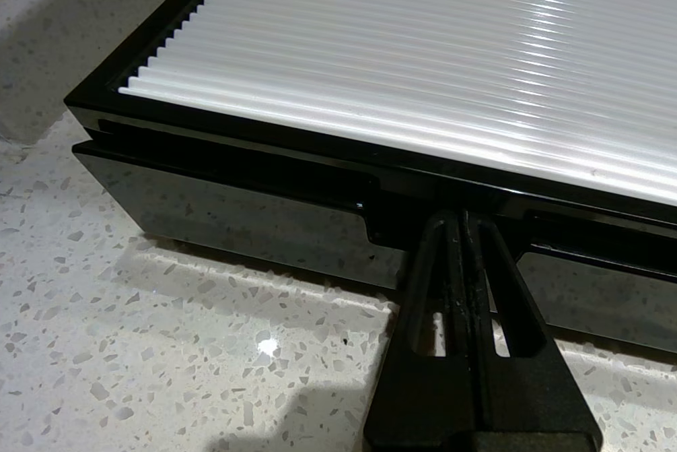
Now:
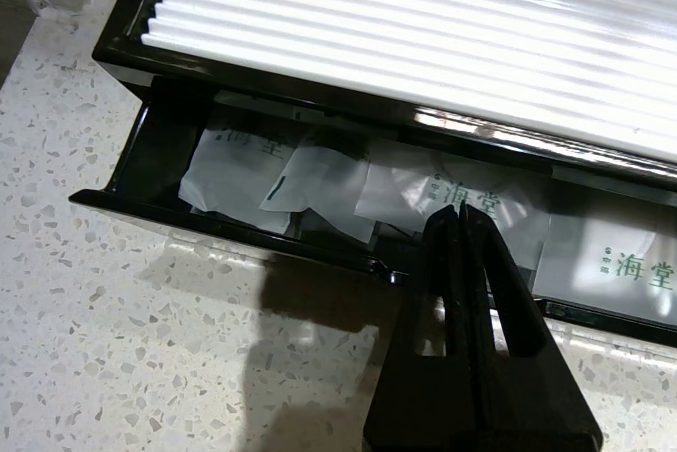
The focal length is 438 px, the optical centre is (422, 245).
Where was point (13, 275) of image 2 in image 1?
out of view
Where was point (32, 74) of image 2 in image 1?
out of view
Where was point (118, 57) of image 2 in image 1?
moved
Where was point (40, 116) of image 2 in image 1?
out of view
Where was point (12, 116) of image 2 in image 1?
out of view
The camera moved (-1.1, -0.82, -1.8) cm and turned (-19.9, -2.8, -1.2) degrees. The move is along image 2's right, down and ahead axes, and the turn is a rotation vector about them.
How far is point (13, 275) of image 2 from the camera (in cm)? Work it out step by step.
In image 1: out of view, so can't triangulate
Depth ≈ 16.3 cm
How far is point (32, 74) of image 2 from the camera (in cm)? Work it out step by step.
In image 1: out of view, so can't triangulate
Depth ≈ 18.2 cm
